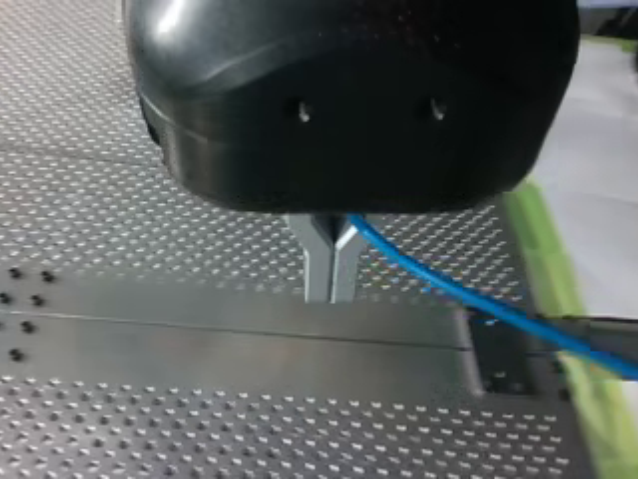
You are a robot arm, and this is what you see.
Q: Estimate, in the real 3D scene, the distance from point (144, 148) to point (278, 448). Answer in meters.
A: Roughly 0.411 m.
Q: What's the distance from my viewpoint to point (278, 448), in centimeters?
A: Roughly 49.5 cm.
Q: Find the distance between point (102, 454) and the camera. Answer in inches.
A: Roughly 18.4 in.
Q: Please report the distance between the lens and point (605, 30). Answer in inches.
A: Roughly 47.3 in.
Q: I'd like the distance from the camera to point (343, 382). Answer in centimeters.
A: Roughly 54.9 cm.
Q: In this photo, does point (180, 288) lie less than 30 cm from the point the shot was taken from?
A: No.
